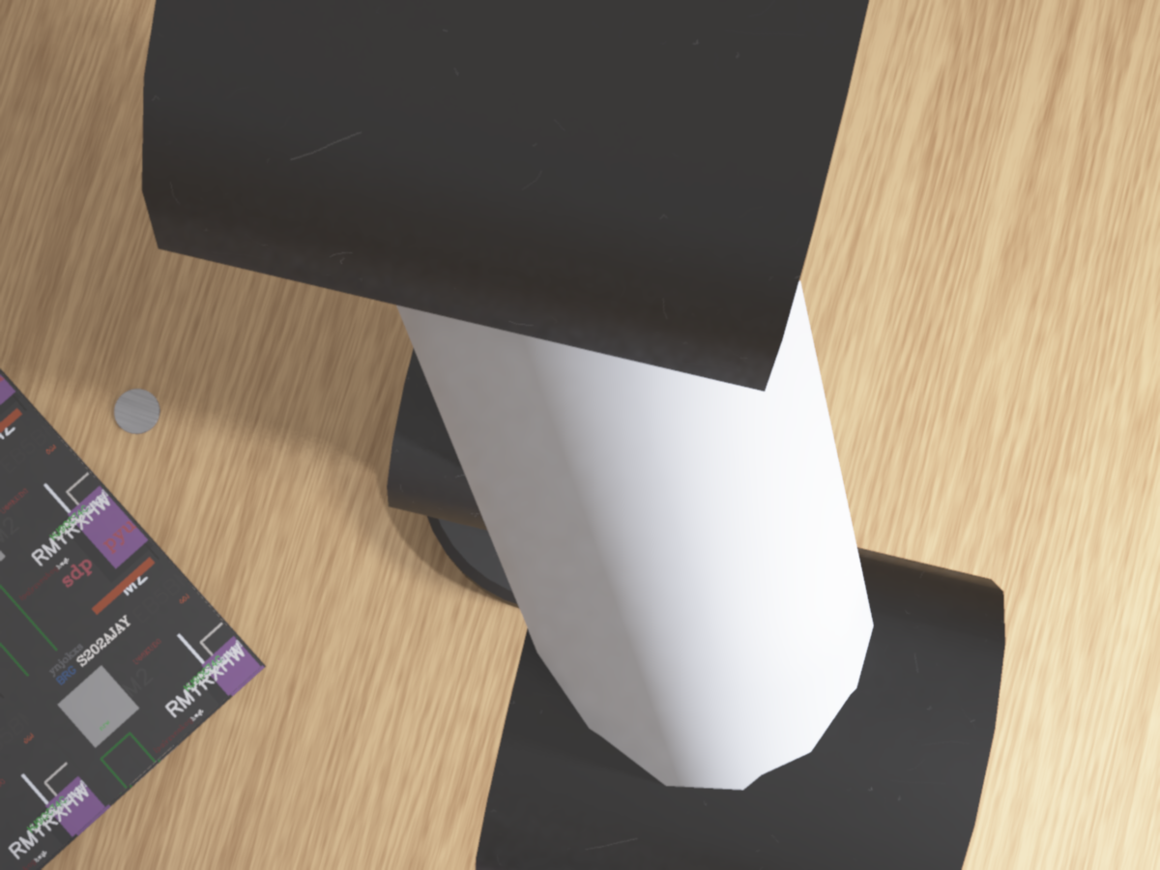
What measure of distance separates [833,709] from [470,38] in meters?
0.185

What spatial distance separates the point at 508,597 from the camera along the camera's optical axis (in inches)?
34.35

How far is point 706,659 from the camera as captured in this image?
0.408m

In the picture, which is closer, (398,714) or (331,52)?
(331,52)

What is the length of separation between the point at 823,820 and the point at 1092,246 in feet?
1.751

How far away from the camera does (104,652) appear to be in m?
0.891

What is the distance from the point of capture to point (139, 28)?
938 mm

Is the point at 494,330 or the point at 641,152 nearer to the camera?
the point at 641,152

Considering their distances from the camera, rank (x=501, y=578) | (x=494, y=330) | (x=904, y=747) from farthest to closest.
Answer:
(x=501, y=578) > (x=904, y=747) > (x=494, y=330)

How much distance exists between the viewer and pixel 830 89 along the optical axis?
29.9 centimetres

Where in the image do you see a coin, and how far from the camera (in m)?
(136, 411), 0.913 m

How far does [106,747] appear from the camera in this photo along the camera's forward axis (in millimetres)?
885

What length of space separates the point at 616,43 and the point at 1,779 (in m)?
0.656

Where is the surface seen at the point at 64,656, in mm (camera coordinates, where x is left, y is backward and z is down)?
(204, -890, 88)

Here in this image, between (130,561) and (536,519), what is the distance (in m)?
0.539

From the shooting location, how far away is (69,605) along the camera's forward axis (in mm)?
893

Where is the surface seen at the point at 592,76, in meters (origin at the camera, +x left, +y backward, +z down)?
(-0.002, -0.301, -0.048)

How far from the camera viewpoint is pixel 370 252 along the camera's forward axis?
32.3 cm
